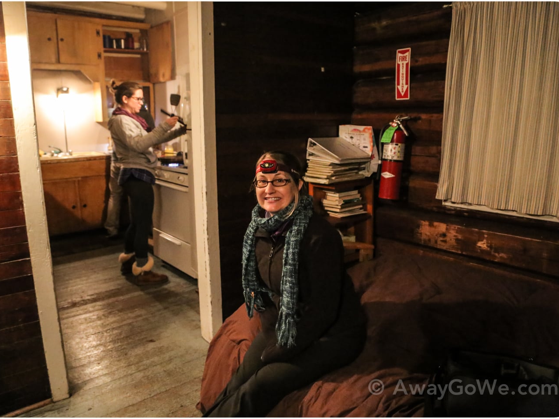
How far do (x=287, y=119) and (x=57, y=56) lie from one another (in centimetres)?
351

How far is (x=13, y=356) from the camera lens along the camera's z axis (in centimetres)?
221

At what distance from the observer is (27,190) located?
2105 mm

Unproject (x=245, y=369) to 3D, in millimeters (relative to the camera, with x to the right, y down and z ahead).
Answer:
(-149, 695, 1879)

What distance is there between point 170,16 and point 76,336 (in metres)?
3.76

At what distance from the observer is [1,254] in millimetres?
2106

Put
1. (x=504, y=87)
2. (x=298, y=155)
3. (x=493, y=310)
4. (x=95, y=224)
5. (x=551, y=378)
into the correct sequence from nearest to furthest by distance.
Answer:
(x=551, y=378)
(x=493, y=310)
(x=504, y=87)
(x=298, y=155)
(x=95, y=224)

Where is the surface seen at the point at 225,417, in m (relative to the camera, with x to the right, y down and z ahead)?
(-0.22, 0.83, 1.72)

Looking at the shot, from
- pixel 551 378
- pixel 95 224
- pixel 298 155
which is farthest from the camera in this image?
pixel 95 224

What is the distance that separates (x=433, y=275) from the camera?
2525 mm

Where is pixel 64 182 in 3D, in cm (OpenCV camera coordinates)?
(-249, -31, 496)

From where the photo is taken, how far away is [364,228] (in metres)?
3.28

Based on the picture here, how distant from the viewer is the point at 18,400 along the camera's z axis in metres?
2.26

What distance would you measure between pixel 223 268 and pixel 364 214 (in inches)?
43.3

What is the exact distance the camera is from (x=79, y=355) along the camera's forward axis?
2768 mm

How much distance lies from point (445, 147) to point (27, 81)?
242cm

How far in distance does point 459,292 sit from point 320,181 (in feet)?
3.67

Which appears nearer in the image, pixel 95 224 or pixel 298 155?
pixel 298 155

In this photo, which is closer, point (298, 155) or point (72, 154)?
point (298, 155)

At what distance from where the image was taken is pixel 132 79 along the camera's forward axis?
5.67 meters

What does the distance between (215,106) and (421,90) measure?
4.61ft

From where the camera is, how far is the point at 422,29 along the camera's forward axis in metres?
2.91
